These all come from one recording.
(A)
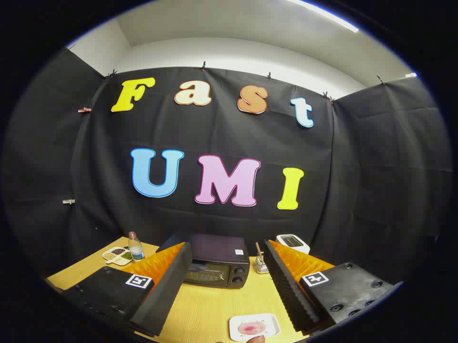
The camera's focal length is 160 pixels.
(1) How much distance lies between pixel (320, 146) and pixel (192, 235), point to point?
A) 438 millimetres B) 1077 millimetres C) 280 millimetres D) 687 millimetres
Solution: B)
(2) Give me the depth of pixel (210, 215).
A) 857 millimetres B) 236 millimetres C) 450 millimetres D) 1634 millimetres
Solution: A)
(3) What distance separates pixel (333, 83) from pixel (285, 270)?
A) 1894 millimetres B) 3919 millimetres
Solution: A)
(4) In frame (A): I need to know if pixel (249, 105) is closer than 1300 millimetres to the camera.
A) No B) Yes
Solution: B)
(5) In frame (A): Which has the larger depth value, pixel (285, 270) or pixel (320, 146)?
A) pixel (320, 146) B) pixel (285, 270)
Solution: A)
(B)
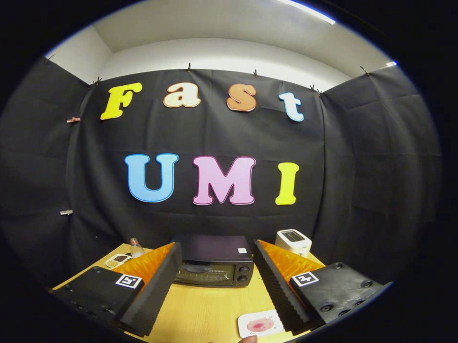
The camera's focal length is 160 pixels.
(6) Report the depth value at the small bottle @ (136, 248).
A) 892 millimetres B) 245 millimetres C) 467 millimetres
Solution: C)
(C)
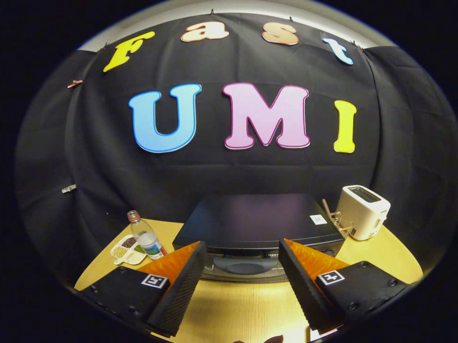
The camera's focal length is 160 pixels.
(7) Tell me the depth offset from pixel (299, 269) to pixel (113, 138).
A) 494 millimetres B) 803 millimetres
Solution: A)
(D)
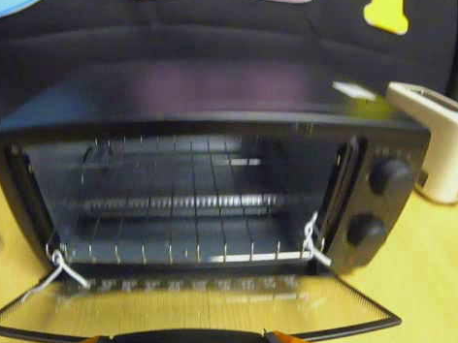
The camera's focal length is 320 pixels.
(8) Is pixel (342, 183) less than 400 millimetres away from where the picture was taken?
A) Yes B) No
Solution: A)
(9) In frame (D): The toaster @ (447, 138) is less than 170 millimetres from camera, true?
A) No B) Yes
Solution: A)
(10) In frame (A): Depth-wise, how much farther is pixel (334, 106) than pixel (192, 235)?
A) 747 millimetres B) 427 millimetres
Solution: B)
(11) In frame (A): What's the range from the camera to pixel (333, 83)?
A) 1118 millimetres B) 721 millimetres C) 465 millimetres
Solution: A)
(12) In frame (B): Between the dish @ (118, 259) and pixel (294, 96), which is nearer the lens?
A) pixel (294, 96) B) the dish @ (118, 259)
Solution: B)
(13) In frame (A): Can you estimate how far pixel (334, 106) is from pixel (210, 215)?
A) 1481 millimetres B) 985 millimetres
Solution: A)
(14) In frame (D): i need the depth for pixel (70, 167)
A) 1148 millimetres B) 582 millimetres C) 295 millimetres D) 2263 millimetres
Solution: C)
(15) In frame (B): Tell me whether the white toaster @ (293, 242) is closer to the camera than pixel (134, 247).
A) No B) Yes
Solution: A)
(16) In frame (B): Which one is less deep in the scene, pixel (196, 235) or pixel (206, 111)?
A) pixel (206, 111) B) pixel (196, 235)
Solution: B)
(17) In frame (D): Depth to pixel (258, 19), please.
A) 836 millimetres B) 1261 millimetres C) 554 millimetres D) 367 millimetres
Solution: C)
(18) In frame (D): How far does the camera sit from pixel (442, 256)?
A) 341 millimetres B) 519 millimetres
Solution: A)
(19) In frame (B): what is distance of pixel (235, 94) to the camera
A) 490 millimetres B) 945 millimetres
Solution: B)
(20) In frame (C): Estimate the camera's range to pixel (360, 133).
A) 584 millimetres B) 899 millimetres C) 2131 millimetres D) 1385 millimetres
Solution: A)
